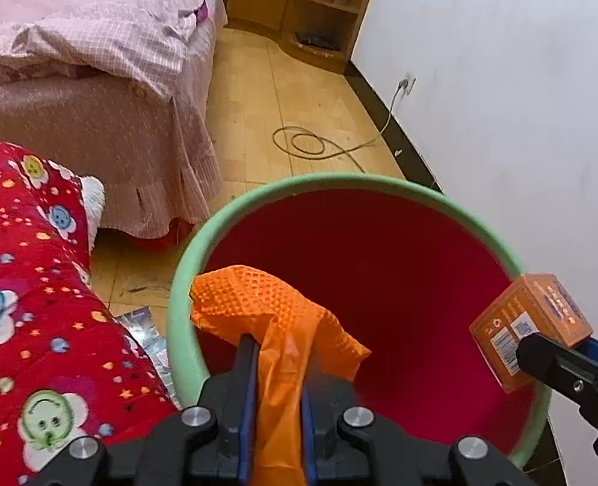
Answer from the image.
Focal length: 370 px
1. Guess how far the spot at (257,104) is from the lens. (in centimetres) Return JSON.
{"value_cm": 164.1}
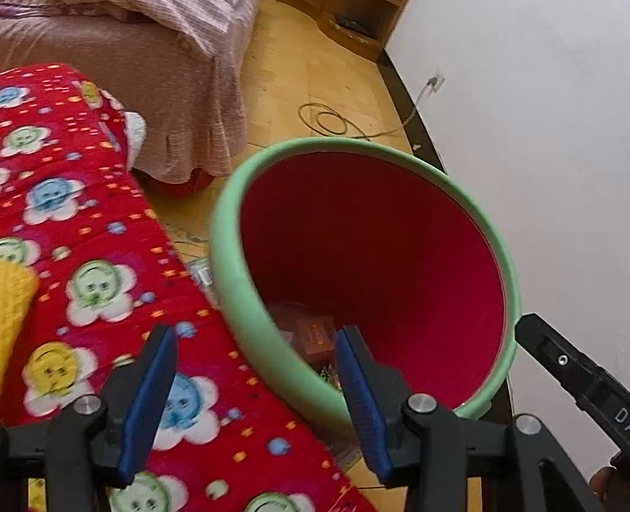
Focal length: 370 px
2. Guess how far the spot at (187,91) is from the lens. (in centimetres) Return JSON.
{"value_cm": 66.4}
